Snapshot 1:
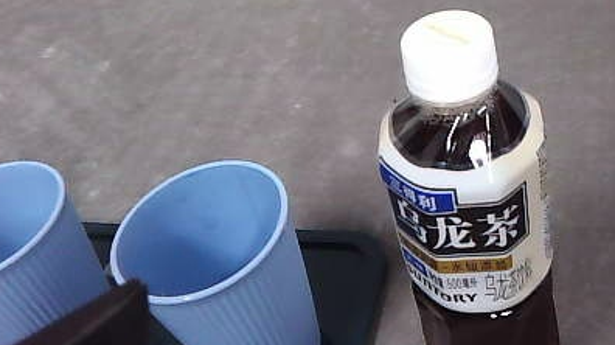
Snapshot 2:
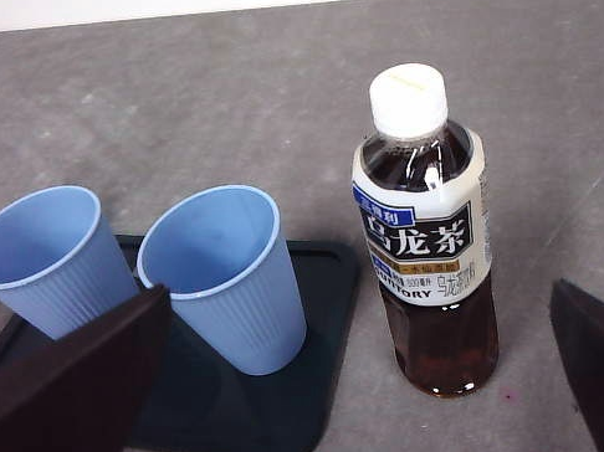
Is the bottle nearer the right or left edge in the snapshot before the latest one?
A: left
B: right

B

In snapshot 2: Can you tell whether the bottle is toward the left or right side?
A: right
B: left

A

